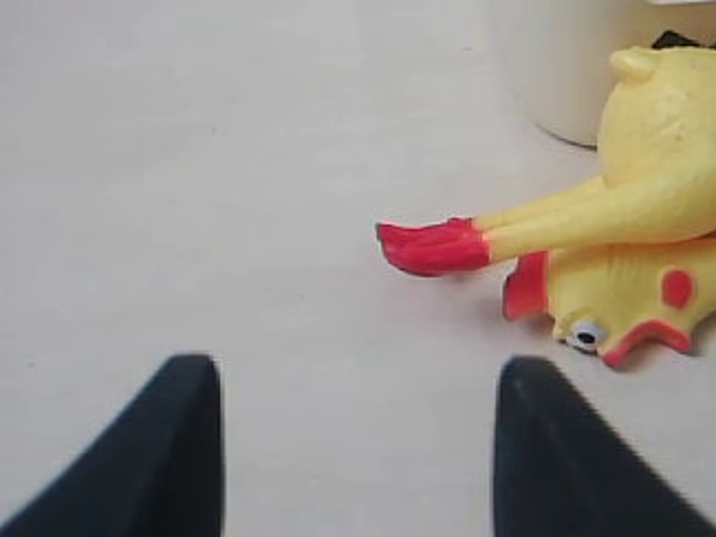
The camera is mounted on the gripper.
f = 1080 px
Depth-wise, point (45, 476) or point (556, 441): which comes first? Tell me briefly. I'd say point (556, 441).
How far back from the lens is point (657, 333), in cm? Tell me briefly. Around 44.2 cm.
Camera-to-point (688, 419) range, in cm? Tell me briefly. 42.8 cm.
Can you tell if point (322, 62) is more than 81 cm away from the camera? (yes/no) No.
